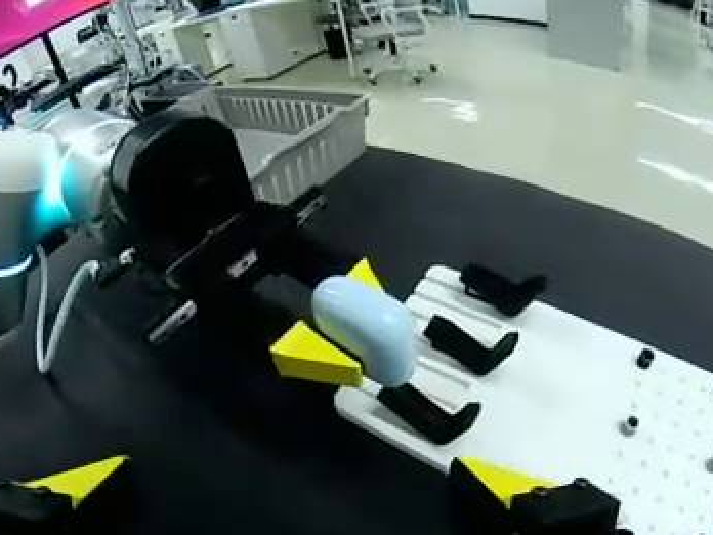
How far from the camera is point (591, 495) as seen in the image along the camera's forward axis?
68 mm

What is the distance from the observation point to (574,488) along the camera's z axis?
0.071m

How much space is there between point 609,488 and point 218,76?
4679 millimetres

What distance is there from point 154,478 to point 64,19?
1769 millimetres

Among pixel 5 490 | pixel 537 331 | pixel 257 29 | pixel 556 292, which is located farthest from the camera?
pixel 257 29

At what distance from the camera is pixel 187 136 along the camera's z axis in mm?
191

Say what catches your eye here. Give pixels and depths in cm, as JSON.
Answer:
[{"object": "case", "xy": [367, 326], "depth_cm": 17.4}]

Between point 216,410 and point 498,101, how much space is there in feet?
9.126

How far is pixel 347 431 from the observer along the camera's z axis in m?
0.277

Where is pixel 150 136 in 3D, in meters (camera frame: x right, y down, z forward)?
(-0.093, -0.064, 0.180)

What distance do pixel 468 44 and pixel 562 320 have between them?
4.201 m

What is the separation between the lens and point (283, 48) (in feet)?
12.108

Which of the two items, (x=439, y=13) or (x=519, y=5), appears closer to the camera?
(x=519, y=5)

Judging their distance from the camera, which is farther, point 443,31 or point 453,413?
point 443,31

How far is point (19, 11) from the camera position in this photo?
1040 mm

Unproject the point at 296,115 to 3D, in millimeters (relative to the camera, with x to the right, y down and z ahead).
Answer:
(-86, -229, 620)

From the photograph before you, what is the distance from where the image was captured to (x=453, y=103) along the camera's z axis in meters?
2.612

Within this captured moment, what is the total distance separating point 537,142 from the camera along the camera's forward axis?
2139 mm
